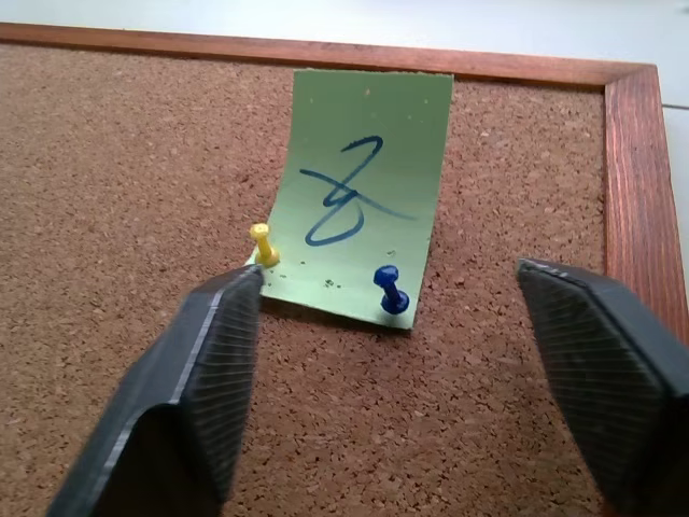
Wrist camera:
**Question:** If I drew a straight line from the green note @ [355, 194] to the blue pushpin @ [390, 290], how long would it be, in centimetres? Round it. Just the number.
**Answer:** 4

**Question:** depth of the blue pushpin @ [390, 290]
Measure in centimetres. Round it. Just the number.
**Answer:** 10

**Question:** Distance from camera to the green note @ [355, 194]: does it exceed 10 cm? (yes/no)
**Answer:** Yes

